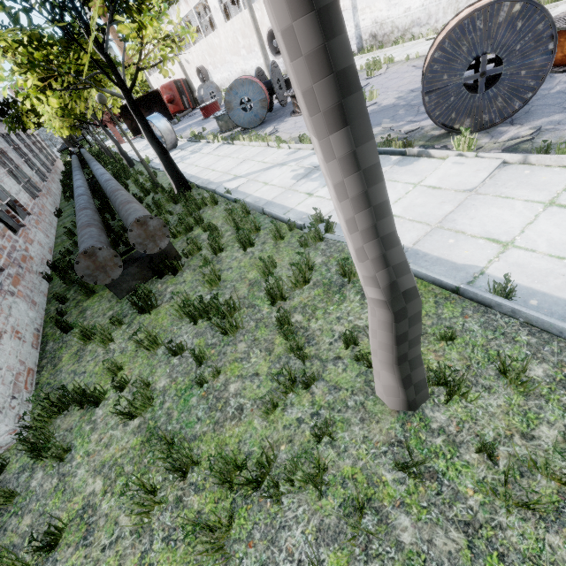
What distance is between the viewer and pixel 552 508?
1.92 m

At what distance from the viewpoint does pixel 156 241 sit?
18.2 feet

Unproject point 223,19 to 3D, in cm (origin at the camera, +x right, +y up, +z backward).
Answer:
(-587, 2589, -2784)

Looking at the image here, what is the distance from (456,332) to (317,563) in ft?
7.92

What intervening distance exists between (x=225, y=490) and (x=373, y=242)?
247 centimetres

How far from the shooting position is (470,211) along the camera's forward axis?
432 centimetres

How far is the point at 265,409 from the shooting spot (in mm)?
3000

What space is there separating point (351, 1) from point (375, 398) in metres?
23.9

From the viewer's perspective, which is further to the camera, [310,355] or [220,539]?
[310,355]

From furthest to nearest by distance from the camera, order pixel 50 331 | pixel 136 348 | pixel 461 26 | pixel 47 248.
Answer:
pixel 47 248, pixel 50 331, pixel 461 26, pixel 136 348

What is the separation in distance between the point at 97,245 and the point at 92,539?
4.18 meters

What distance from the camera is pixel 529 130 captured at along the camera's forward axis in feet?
17.3

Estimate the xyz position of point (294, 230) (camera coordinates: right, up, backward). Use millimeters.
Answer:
(239, 1055, -5672)

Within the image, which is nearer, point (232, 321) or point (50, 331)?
point (232, 321)

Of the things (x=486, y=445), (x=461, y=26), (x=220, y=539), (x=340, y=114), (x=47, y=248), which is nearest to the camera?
(x=340, y=114)

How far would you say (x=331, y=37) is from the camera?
1.02 m

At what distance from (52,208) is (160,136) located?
7017 millimetres

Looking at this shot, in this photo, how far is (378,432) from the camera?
8.54ft

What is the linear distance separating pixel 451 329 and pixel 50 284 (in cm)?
994

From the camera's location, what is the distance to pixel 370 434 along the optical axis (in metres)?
2.61

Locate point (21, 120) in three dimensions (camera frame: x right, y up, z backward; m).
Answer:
(-13.24, 8.22, -14.34)

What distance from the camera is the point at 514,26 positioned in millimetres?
4832

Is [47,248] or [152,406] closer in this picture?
[152,406]
